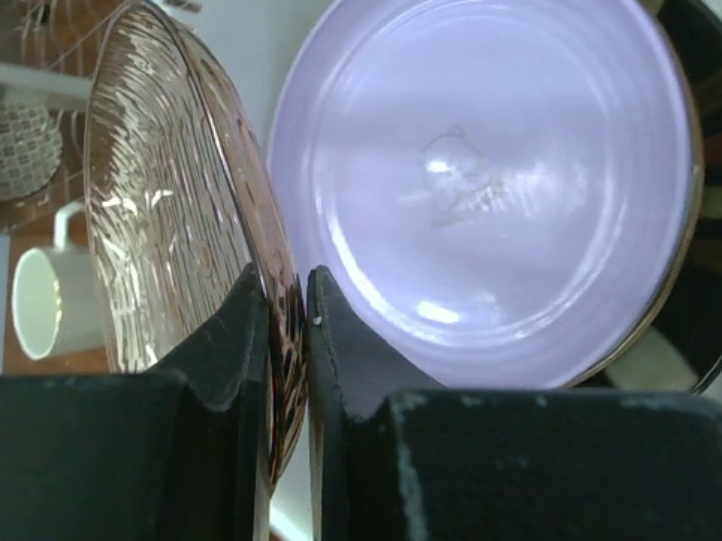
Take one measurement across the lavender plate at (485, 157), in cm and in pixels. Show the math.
True span ≈ 18.9 cm
Edges: (322, 16), (662, 289)
Span in pixels = √((662 − 322)² + (289 − 16)²) = 436 px
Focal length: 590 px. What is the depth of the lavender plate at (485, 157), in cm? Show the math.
Depth = focal length × true span ÷ span in pixels = 590 × 18.9 ÷ 436 = 25.6 cm
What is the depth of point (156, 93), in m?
0.181
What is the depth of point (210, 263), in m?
0.172
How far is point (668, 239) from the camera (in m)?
0.191
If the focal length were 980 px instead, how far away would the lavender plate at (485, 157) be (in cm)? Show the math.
Depth = focal length × true span ÷ span in pixels = 980 × 18.9 ÷ 436 = 42.5 cm
